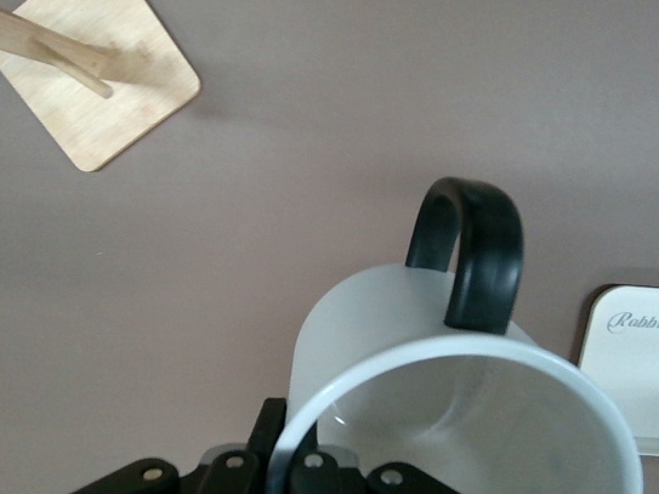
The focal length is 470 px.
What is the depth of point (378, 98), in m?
0.492
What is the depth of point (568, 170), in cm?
51.4
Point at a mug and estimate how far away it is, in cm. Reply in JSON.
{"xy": [459, 429], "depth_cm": 19.5}
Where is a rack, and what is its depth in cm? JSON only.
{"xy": [83, 71], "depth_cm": 33.4}
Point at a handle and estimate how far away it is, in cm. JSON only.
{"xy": [471, 253], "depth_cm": 11.2}
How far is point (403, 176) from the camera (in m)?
0.513
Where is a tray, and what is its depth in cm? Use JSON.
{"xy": [647, 362], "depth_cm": 56.9}
